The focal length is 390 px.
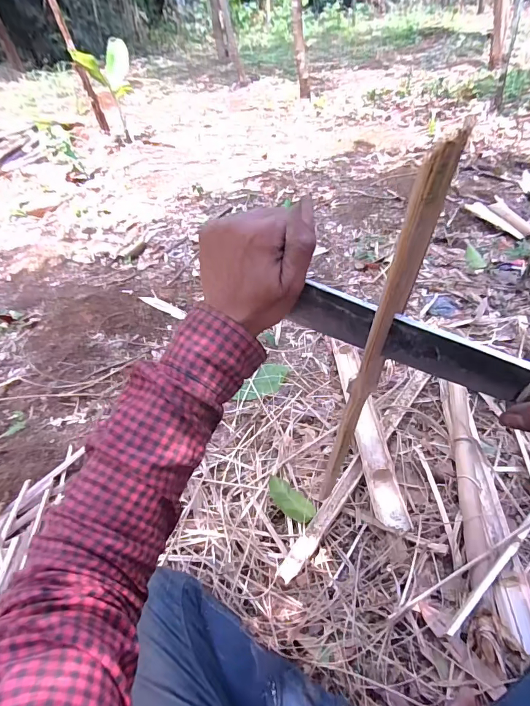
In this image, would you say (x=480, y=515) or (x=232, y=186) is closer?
(x=480, y=515)

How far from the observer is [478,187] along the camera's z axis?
1.835 meters

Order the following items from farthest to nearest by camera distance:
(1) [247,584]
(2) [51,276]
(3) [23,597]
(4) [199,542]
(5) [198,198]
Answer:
(5) [198,198]
(2) [51,276]
(4) [199,542]
(1) [247,584]
(3) [23,597]

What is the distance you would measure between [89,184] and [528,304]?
2436mm

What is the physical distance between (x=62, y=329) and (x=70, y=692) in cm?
131.4

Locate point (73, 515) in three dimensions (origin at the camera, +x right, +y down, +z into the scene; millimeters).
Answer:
(-127, 112, 269)

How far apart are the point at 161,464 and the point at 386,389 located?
2.418 ft

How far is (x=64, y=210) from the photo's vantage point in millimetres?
2301

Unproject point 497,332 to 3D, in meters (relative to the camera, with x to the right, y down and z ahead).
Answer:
(0.644, -0.051, 1.035)

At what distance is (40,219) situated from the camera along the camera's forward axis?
88.42 inches

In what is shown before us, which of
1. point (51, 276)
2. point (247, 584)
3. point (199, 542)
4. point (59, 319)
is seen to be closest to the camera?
point (247, 584)

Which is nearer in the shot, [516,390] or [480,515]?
[516,390]

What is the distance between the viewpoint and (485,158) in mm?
2171

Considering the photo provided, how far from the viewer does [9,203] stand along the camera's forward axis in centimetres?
251.1

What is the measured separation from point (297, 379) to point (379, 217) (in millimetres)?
1069

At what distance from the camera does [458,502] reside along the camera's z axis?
2.189 feet

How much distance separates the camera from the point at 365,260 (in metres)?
1.490

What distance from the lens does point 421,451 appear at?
755mm

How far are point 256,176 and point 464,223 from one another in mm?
1256

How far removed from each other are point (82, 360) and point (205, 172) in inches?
67.49

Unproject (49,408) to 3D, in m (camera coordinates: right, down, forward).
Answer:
(-0.546, 0.157, 1.084)

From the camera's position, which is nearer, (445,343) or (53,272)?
(445,343)

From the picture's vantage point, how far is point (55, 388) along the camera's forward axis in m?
1.138
